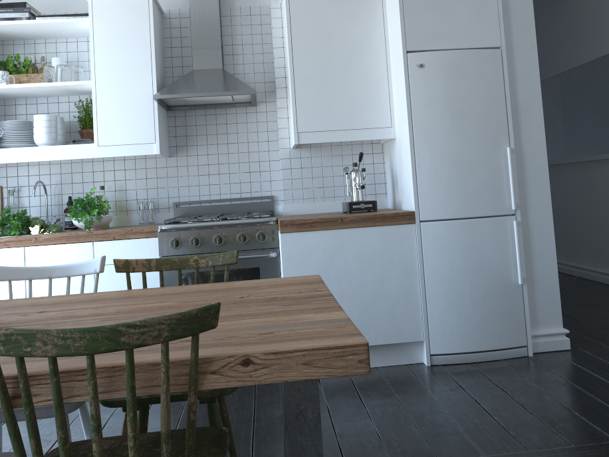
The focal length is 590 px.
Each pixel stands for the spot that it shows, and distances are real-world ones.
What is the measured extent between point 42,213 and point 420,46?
275cm

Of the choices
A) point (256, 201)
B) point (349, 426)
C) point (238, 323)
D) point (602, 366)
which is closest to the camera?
point (238, 323)

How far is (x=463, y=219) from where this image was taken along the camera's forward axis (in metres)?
3.43

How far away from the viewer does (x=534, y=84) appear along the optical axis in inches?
136

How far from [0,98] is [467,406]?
3.49 metres

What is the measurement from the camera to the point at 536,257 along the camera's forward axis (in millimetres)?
3520

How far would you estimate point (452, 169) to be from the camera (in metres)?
3.36

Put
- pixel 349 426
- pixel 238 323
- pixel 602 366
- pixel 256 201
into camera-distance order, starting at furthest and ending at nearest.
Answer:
pixel 256 201 → pixel 602 366 → pixel 349 426 → pixel 238 323

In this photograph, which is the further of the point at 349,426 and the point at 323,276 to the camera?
the point at 323,276

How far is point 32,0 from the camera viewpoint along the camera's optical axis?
3.96 meters

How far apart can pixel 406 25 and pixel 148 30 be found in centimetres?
164

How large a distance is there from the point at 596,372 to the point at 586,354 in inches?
12.6

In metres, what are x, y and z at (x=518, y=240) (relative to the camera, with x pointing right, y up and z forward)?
(1.23, -0.07, 3.39)

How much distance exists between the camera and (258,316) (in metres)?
1.57

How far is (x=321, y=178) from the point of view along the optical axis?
159 inches

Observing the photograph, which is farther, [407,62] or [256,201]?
[256,201]

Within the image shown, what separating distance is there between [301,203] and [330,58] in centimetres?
101

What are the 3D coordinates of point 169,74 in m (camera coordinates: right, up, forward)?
(-0.96, 1.08, 4.05)

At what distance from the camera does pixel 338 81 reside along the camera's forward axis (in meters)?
3.62

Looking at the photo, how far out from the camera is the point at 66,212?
397 centimetres

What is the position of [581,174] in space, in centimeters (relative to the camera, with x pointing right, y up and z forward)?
(271, 53, 568)

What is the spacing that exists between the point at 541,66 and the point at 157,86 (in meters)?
4.41

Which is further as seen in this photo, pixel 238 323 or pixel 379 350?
pixel 379 350
